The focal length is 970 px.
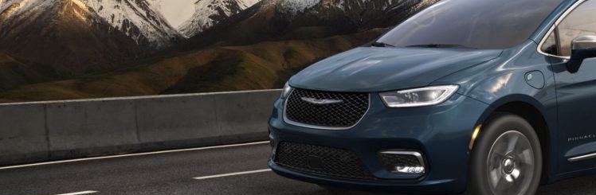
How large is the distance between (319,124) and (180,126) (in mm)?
6926

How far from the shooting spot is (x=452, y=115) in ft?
20.2

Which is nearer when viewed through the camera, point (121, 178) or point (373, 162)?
point (373, 162)

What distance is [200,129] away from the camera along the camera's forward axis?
13.5 metres

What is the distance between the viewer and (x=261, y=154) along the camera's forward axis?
11512 millimetres

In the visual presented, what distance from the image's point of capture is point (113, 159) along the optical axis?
38.8 ft

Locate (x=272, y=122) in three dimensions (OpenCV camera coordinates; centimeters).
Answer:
(-19, 18, 722)

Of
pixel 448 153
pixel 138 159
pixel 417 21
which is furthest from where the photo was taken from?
pixel 138 159

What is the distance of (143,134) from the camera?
42.7 feet

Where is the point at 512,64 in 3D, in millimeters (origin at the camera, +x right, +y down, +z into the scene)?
(1458, -227, 6480)

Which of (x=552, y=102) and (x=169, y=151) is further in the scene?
(x=169, y=151)

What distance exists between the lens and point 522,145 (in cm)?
653

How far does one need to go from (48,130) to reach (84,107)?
1.95ft

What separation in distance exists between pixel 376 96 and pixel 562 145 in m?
1.46

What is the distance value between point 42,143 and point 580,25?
7.31 m

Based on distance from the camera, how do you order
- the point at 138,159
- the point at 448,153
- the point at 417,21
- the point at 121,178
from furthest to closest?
the point at 138,159 > the point at 121,178 > the point at 417,21 > the point at 448,153

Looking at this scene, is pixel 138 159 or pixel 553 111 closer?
pixel 553 111

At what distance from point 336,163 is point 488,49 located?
1.35 metres

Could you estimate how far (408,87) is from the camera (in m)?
6.21

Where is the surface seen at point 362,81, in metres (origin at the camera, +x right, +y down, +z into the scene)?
(0.43, -0.11, 6.43)

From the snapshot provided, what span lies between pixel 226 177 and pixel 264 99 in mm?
4966

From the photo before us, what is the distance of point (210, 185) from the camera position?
349 inches

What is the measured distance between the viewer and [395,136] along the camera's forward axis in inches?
244
